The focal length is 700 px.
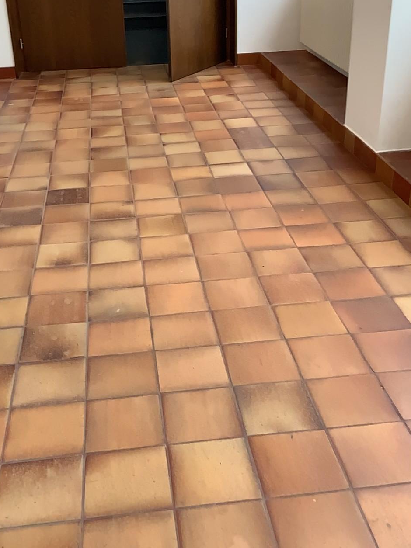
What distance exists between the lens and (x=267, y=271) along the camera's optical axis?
10.3ft

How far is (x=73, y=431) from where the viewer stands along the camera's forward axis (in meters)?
2.20

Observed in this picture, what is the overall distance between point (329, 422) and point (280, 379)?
0.26 metres

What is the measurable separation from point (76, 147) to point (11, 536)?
3.28m

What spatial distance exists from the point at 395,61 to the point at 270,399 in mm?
2405

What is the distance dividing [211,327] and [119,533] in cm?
103

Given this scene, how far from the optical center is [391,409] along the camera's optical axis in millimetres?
2270

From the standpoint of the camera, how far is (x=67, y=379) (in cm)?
244

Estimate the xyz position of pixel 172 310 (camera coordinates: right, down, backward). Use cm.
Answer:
(-14, 15, -284)

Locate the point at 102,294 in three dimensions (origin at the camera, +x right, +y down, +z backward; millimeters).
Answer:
(-435, 86, -2961)

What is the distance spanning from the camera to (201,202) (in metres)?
3.83

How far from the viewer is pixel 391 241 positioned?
3366 mm

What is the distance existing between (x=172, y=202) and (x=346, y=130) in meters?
1.49

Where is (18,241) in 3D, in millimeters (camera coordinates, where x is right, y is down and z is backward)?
(-930, -159, -3434)

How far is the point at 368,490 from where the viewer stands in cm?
197

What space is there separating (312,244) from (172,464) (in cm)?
158

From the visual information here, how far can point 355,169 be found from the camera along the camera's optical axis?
422cm

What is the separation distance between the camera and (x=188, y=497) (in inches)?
77.2
